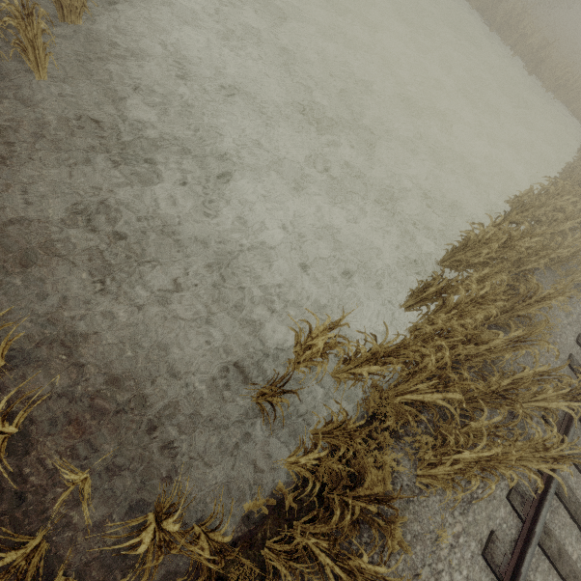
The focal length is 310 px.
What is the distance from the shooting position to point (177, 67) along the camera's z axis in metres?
6.87

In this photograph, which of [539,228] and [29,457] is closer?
[29,457]

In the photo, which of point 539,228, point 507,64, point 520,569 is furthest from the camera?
point 507,64

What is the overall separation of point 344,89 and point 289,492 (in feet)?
35.9

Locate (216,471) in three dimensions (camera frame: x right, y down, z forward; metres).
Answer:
(-0.99, 2.42, 4.21)

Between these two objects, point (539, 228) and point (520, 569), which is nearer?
point (520, 569)

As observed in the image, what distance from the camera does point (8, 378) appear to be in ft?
12.0

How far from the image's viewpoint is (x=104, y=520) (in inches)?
140

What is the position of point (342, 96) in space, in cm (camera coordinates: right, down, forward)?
(163, -615, 961)

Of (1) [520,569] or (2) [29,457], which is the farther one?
(1) [520,569]

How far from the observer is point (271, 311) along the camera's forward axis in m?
5.53

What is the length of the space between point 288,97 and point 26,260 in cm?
723

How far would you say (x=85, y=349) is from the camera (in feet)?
13.4

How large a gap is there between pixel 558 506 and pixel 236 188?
8291mm

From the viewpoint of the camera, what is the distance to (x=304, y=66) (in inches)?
367

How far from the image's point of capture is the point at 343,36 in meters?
11.4

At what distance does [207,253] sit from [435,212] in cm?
723

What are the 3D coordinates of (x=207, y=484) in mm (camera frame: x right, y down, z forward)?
(-1090, 2525, 4103)

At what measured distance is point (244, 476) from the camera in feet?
14.2

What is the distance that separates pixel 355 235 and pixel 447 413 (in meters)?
4.10

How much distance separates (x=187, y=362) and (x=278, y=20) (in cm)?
1099

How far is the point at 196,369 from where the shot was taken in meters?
4.60

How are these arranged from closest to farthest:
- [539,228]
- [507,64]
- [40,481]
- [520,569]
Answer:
[40,481] → [520,569] → [539,228] → [507,64]
